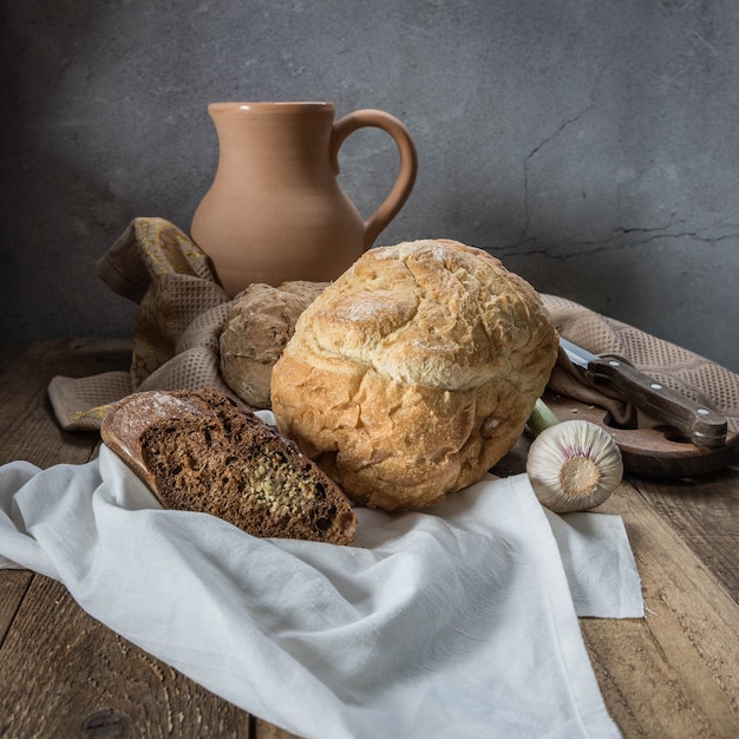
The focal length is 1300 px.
[INFO] d(pixel (503, 610), the terracotta clay pitcher located at (289, 193)): 47.8 centimetres
[INFO] distance from camera to the knife with wooden handle located at (652, 397): 92.0 centimetres
[INFO] camera range to the terracotta clay pitcher located at (289, 193): 108.1 centimetres
[INFO] the round crusty bread loaf located at (413, 372) z distance from camera: 77.5 centimetres
[INFO] the dark rye bread slice located at (227, 466) camera distance: 76.3 centimetres
